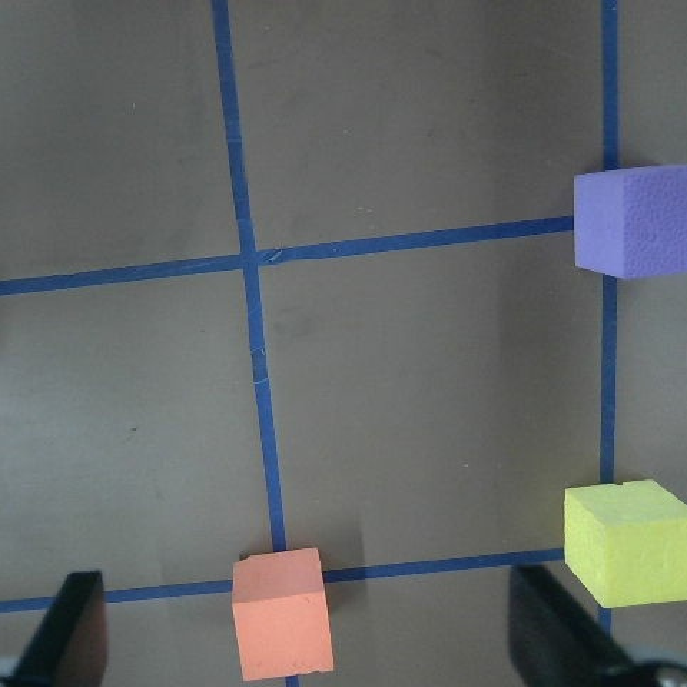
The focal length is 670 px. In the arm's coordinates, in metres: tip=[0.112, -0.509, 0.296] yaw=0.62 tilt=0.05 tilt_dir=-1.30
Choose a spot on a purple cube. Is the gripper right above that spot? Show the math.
Purple cube: at (640, 215)
Spot straight below the gripper: (278, 359)
Error right in the picture ≈ 0.201 m
Error up in the picture ≈ 0.091 m
Picture right, in the arm's axes = (cos(yaw), sin(yaw)) = (cos(0.62), sin(0.62)) = (0.814, 0.581)
Picture up, in the arm's axes = (-sin(yaw), cos(yaw)) = (-0.581, 0.814)
Move = error right * picture right + error up * picture up = 0.201 * (0.814, 0.581) + 0.091 * (-0.581, 0.814) = (0.111, 0.191) m
Goal = tip + move = (0.112, -0.509) + (0.111, 0.191) = (0.223, -0.318) m
Distance to move = sqrt(0.111^2 + 0.191^2) = 0.221 m
Lined up (within 0.02 m)? 0.221 >= 0.02, so no
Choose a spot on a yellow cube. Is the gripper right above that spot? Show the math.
Yellow cube: at (633, 537)
Spot straight below the gripper: (278, 359)
Error right in the picture ≈ 0.220 m
Error up in the picture ≈ -0.107 m
Picture right, in the arm's axes = (cos(yaw), sin(yaw)) = (cos(0.62), sin(0.62)) = (0.814, 0.581)
Picture up, in the arm's axes = (-sin(yaw), cos(yaw)) = (-0.581, 0.814)
Move = error right * picture right + error up * picture up = 0.220 * (0.814, 0.581) + (-0.107) * (-0.581, 0.814) = (0.241, 0.041) m
Goal = tip + move = (0.112, -0.509) + (0.241, 0.041) = (0.353, -0.468) m
Distance to move = sqrt(0.241^2 + 0.041^2) = 0.244 m
Lined up (within 0.02 m)? 0.244 >= 0.02, so no
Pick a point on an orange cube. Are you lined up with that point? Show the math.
Orange cube: at (276, 597)
Spot straight below the gripper: (278, 359)
Error right in the picture ≈ -0.004 m
Error up in the picture ≈ -0.147 m
Picture right, in the arm's axes = (cos(yaw), sin(yaw)) = (cos(0.62), sin(0.62)) = (0.814, 0.581)
Picture up, in the arm's axes = (-sin(yaw), cos(yaw)) = (-0.581, 0.814)
Move = error right * picture right + error up * picture up = -0.004 * (0.814, 0.581) + (-0.147) * (-0.581, 0.814) = (0.082, -0.122) m
Goal = tip + move = (0.112, -0.509) + (0.082, -0.122) = (0.194, -0.631) m
Distance to move = sqrt(0.082^2 + (-0.122)^2) = 0.147 m
Lined up (within 0.02 m)? 0.147 >= 0.02, so no
